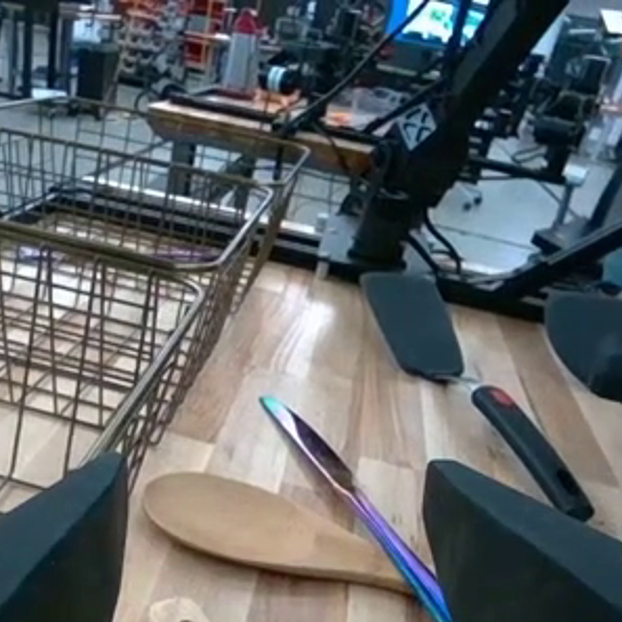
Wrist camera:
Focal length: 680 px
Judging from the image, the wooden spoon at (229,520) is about 13 centimeters long.
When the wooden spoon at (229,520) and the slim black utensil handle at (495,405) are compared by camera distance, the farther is the slim black utensil handle.
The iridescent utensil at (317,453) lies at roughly 42 centimeters from the camera.
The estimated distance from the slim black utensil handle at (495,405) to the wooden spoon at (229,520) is 23 centimeters.
